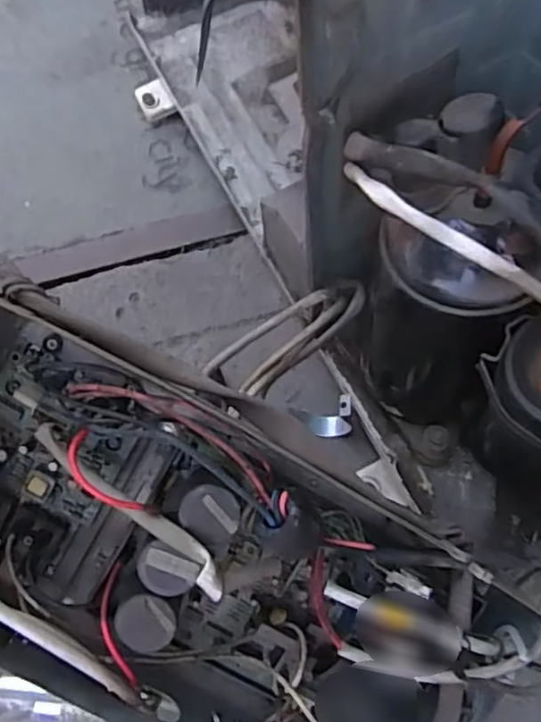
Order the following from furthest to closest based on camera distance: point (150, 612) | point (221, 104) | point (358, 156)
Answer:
point (221, 104), point (358, 156), point (150, 612)

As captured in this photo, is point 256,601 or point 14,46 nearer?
point 256,601

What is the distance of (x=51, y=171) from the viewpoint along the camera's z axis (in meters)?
0.819

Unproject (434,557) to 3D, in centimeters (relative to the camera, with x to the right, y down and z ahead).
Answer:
(9.2, 11.1, 37.2)

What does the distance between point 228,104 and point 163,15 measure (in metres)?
0.162

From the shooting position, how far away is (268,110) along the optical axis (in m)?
0.817

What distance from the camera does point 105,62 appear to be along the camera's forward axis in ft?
2.964

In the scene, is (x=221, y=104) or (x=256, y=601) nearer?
(x=256, y=601)

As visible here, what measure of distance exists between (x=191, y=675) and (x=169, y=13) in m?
0.780

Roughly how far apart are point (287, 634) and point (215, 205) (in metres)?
0.535

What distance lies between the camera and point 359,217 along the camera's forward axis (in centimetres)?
55.9

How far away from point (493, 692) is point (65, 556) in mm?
275

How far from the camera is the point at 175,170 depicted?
2.695ft

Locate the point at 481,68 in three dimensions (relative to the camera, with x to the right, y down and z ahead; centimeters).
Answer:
(14.0, -19.2, 48.3)

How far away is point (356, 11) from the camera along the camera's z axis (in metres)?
0.390

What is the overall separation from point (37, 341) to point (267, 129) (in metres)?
0.487

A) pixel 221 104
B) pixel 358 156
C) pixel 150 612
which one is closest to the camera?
pixel 150 612

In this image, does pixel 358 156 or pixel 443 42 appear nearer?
pixel 358 156

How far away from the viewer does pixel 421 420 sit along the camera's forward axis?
59.8 cm

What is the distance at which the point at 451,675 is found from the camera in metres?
0.361

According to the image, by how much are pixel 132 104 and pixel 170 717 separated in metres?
0.722

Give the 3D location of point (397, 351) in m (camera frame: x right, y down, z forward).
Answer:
(0.127, -0.006, 0.691)

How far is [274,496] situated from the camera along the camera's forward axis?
0.351 m
